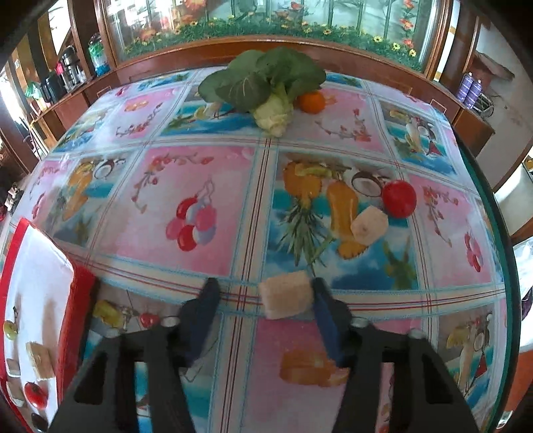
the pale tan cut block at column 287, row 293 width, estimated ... 0.03m
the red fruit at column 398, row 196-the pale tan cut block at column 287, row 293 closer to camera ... The pale tan cut block
